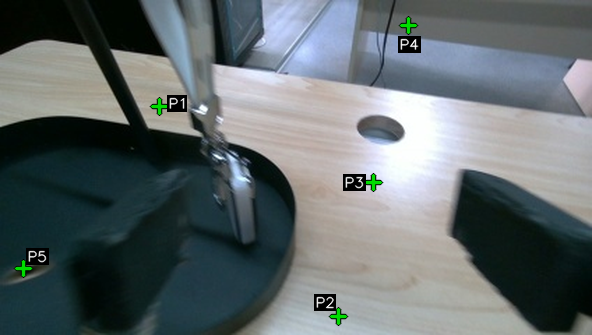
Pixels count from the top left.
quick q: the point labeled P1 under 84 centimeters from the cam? Yes.
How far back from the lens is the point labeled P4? 126.8 centimeters.
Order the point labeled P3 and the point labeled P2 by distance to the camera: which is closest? The point labeled P2.
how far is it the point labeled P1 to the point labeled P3 25.8 centimeters.
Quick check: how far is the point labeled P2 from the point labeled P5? 21.5 centimeters.
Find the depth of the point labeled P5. 20.6 centimeters.
